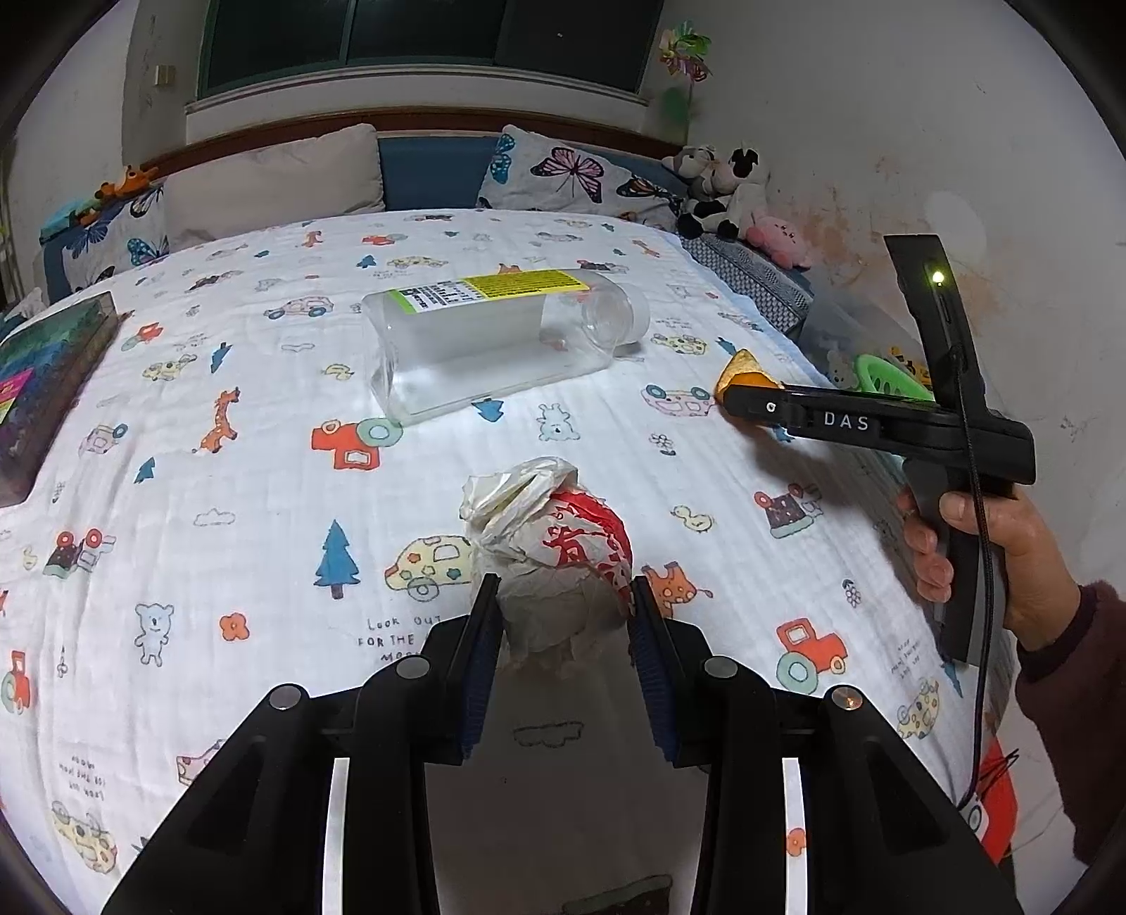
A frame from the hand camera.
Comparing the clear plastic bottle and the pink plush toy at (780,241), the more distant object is the pink plush toy.
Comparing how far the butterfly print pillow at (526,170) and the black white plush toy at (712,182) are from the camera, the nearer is the butterfly print pillow.
